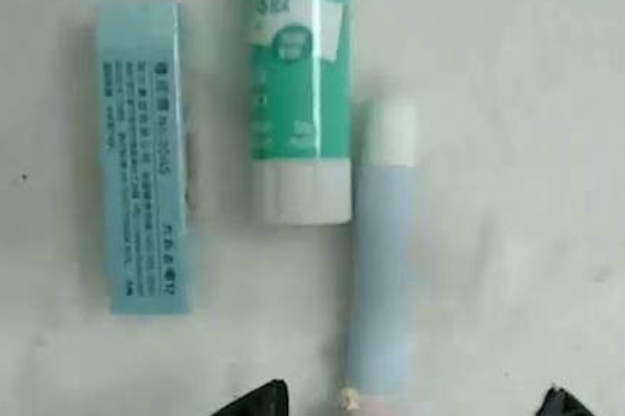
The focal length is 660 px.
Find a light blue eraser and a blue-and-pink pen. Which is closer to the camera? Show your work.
Light blue eraser: pixel (145, 176), depth ≈ 15.8 cm
Blue-and-pink pen: pixel (379, 324), depth ≈ 18.0 cm
Depths: 15.8 < 18.0
Answer: light blue eraser
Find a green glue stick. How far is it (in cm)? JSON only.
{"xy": [300, 88], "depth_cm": 15.1}
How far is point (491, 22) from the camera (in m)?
0.173
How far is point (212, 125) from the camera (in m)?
0.171
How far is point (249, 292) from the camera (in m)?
0.183
